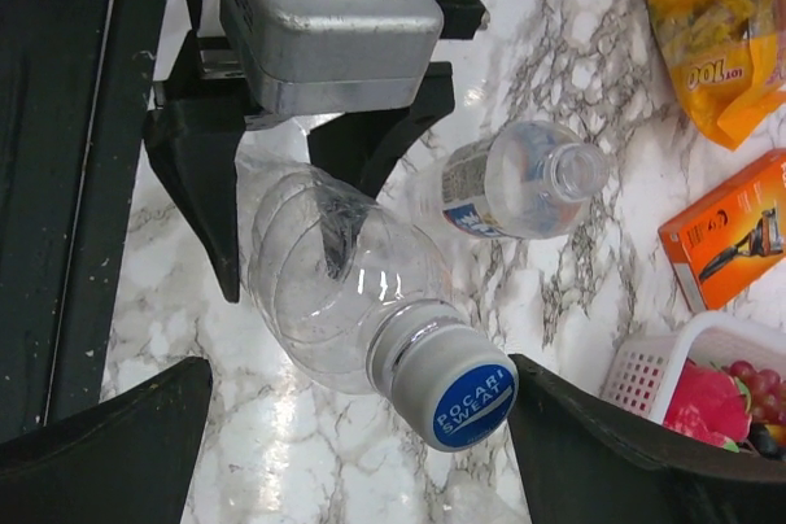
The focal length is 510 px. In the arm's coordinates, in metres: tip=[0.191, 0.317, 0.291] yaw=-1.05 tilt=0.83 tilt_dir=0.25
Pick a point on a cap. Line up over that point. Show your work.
Cap: at (453, 387)
Going straight down, the gripper lands at: (353, 367)
Error right in the image ≈ 0.014 m
Error up in the image ≈ 0.002 m
Image right, in the arm's axes = (cos(yaw), sin(yaw)) = (cos(-1.05), sin(-1.05)) = (0.498, -0.867)
Image up, in the arm's axes = (-sin(yaw), cos(yaw)) = (0.867, 0.498)
Move = error right × image right + error up × image up = 0.014 × (0.498, -0.867) + 0.002 × (0.867, 0.498) = (0.009, -0.011) m
Target = tip + move = (0.191, 0.317) + (0.009, -0.011) = (0.200, 0.306) m
Length of the move = √(0.009² + (-0.011)²) = 0.014 m
Lined up already (within 0.02 m)? 0.014 < 0.02, so yes
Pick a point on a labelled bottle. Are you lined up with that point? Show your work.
Labelled bottle: at (349, 284)
Going straight down, the gripper lands at: (353, 367)
Error right in the image ≈ -0.001 m
Error up in the image ≈ 0.025 m
Image right, in the arm's axes = (cos(yaw), sin(yaw)) = (cos(-1.05), sin(-1.05)) = (0.498, -0.867)
Image up, in the arm's axes = (-sin(yaw), cos(yaw)) = (0.867, 0.498)
Move = error right × image right + error up × image up = -0.001 × (0.498, -0.867) + 0.025 × (0.867, 0.498) = (0.021, 0.013) m
Target = tip + move = (0.191, 0.317) + (0.021, 0.013) = (0.212, 0.330) m
Length of the move = √(0.021² + 0.013²) = 0.025 m
Lined up (within 0.02 m)? 0.025 ≥ 0.02, so no
